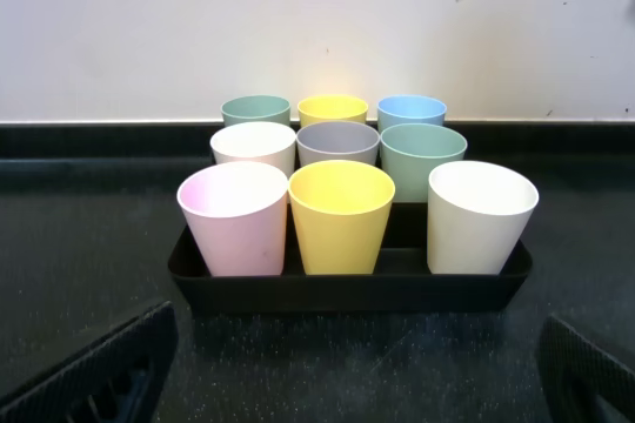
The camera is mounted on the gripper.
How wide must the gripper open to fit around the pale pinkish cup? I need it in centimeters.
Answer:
6.5cm
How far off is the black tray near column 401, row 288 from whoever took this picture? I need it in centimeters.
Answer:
26.7cm
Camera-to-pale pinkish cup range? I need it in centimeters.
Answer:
29.4cm
